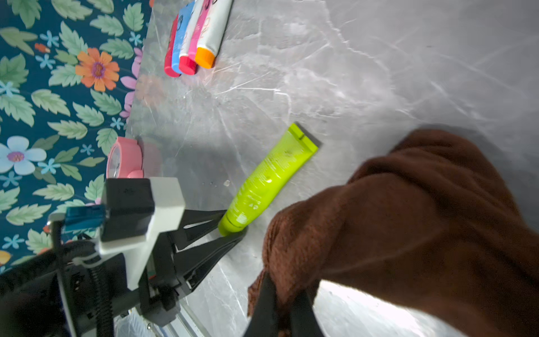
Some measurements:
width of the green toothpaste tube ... 3.6 centimetres
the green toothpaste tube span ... 15.3 centimetres
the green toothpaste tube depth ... 19.7 centimetres
